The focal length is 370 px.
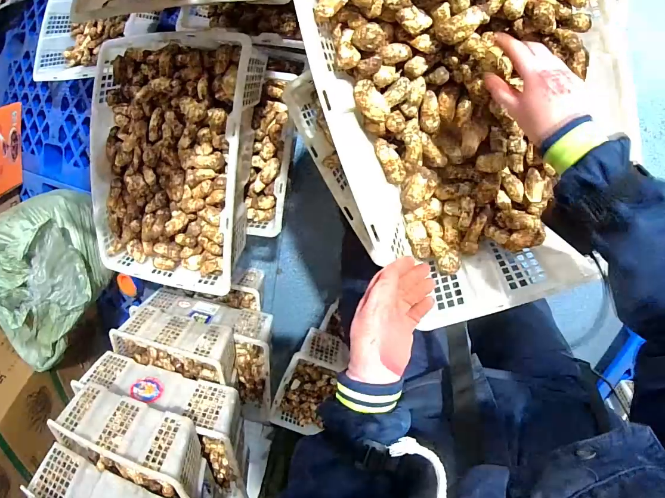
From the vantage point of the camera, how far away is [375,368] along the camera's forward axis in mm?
353

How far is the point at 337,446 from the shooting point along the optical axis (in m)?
0.337

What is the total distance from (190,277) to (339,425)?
0.497 meters

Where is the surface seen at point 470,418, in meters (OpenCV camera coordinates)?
(0.152, 0.199, 0.373)

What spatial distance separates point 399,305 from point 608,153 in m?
0.285

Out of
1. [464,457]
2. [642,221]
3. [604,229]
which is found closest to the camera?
[642,221]

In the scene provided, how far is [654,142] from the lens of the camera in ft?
2.641

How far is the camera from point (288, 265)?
47.33 inches

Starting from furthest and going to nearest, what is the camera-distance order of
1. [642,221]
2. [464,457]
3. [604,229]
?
[464,457] > [604,229] > [642,221]

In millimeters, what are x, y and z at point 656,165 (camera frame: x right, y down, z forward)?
(1037, -315, 839)

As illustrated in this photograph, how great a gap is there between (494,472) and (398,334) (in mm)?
210

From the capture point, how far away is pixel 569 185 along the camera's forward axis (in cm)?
26.8

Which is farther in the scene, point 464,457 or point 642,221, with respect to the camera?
point 464,457

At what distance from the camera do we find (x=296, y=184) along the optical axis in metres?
1.072

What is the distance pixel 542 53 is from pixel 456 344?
0.378 m

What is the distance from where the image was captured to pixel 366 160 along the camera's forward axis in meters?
0.464

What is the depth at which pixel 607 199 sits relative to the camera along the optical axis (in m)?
0.243

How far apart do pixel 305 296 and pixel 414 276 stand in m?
0.851

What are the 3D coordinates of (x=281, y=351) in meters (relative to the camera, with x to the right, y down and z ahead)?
(-0.212, 0.388, 1.385)

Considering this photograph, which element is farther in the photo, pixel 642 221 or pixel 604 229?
pixel 604 229

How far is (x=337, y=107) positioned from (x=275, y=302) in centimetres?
97.2

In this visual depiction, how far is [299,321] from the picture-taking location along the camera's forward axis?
4.214 ft
